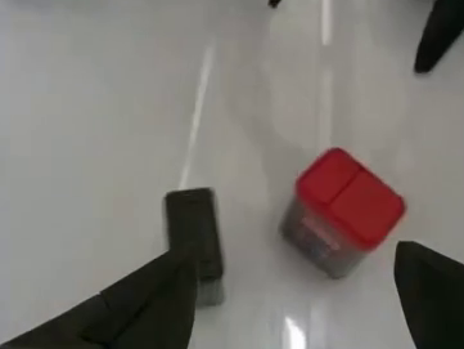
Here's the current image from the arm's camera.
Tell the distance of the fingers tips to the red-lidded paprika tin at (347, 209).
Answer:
Around 154mm to the red-lidded paprika tin at (347, 209).
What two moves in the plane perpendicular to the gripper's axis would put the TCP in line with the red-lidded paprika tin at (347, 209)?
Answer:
It's 43mm to the right and 46mm down.
